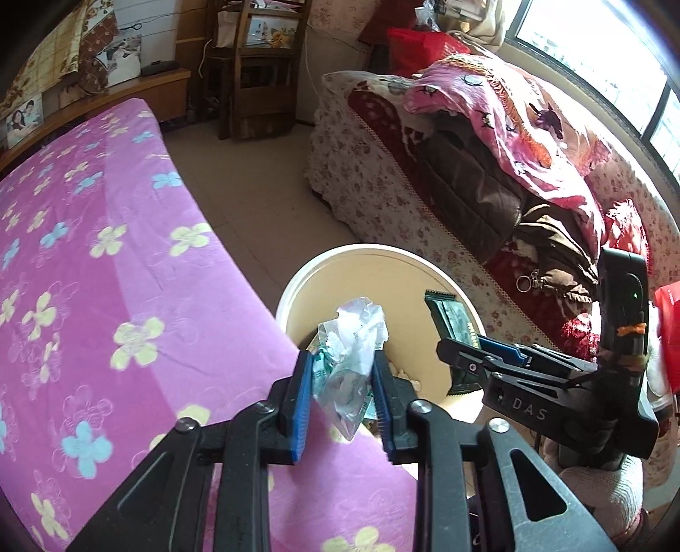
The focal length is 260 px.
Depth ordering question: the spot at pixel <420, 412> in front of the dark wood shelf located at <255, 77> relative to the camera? Yep
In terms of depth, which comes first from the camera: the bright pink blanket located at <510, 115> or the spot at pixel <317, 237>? bright pink blanket located at <510, 115>
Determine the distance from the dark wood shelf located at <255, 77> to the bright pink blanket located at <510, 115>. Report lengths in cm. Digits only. 124.3
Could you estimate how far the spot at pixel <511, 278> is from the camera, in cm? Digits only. 44.7
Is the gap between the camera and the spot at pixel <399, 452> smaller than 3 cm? Nope
